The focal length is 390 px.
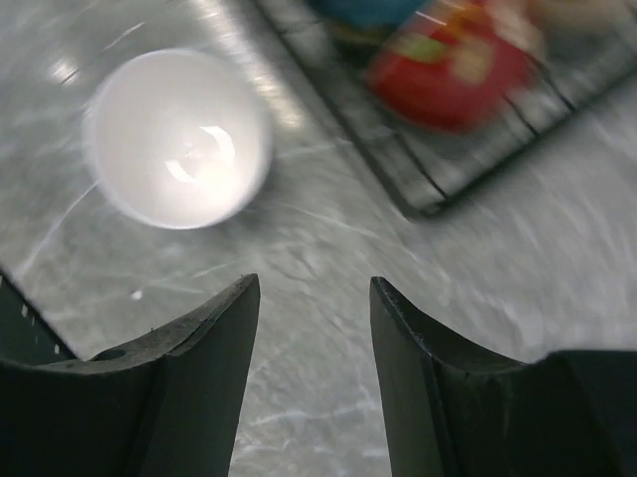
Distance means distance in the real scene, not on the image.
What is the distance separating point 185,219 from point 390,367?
21.5cm

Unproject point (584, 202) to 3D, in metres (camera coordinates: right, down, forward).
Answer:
(0.232, -0.031, 0.347)

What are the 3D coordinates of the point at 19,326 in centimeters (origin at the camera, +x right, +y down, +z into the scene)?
(-25.6, 7.5, 32.3)

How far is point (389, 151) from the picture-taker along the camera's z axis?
1.089 ft

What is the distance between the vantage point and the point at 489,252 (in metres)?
0.345

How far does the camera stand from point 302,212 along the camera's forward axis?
13.08 inches

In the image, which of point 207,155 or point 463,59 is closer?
point 463,59

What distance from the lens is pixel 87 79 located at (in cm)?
31.5

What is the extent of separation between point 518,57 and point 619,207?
214 mm

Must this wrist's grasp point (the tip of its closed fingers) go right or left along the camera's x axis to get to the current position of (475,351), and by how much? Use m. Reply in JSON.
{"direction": "right", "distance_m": 0.036}

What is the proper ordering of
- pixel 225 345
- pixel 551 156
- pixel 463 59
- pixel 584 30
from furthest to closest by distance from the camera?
pixel 551 156, pixel 584 30, pixel 463 59, pixel 225 345

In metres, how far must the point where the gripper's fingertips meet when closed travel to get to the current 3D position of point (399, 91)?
0.152

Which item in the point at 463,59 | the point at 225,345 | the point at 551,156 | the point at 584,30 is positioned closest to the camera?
the point at 225,345

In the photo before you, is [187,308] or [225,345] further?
[187,308]

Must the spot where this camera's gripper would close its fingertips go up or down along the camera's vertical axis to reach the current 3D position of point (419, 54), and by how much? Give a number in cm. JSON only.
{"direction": "up", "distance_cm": 12.2}

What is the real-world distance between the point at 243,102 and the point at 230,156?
0.172ft

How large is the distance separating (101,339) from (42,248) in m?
0.089

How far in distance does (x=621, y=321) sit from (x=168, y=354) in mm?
417

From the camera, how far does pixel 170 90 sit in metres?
0.281

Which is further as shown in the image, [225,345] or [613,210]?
[613,210]

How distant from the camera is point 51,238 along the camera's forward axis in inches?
12.66

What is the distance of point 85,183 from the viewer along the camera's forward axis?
32.0 centimetres

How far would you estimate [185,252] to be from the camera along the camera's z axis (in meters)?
0.329

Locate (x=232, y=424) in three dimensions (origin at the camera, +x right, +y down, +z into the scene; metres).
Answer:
(-0.027, 0.054, 0.112)

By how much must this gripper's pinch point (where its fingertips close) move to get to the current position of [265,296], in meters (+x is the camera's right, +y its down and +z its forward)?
(-0.046, 0.033, 0.186)

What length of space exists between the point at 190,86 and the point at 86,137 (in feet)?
0.355

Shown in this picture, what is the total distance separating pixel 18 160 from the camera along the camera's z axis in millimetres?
316
